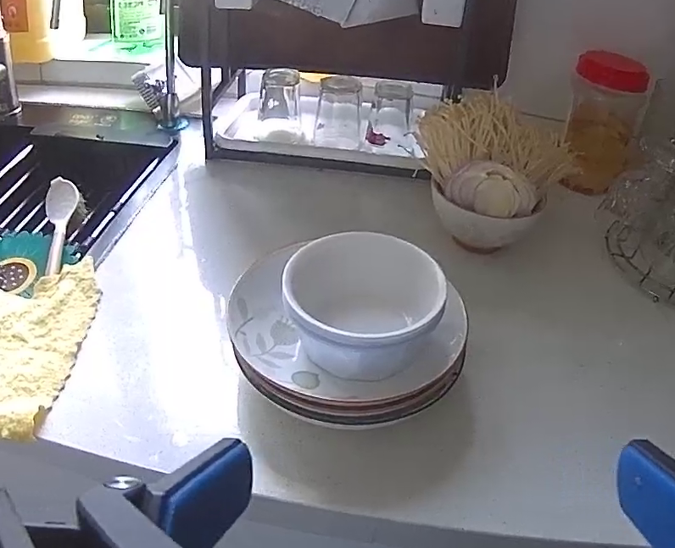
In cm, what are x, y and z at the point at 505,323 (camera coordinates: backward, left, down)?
(-56.7, -15.3, 4.5)

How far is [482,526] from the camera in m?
0.403

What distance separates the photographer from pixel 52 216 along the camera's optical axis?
0.766 meters

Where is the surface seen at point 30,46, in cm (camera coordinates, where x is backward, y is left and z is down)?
(-88.3, 49.9, -35.9)

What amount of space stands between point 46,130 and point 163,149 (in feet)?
0.666

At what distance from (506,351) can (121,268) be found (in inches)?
14.57

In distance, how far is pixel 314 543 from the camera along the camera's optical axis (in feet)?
1.457

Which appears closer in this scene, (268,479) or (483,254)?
(268,479)

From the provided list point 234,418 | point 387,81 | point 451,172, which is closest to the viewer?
point 234,418

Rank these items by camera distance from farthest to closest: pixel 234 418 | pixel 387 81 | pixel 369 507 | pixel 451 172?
pixel 387 81, pixel 451 172, pixel 234 418, pixel 369 507

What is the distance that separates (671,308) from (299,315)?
15.76 inches

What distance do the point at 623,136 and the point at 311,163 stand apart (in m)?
0.388

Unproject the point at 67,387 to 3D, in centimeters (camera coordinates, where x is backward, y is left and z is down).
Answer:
(-47.9, 22.1, 8.8)

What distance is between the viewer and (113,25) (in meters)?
0.902

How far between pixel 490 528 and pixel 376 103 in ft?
1.743

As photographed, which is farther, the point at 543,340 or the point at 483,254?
the point at 483,254

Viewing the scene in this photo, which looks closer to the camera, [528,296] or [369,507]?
[369,507]

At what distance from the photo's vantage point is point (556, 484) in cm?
43.1

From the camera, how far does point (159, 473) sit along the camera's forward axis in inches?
16.82

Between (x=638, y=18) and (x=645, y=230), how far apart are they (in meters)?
0.312

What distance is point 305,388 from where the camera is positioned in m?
0.437

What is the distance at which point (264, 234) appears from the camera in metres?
0.651

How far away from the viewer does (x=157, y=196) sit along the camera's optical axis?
0.697 meters
